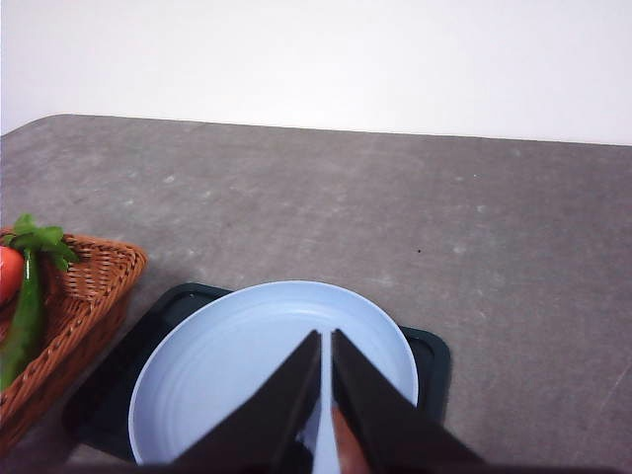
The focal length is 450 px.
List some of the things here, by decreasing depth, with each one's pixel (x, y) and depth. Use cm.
brown wicker basket: [85, 304], 42.3 cm
red tomato: [11, 260], 40.1 cm
light blue plate: [218, 356], 36.1 cm
black tray: [96, 415], 33.5 cm

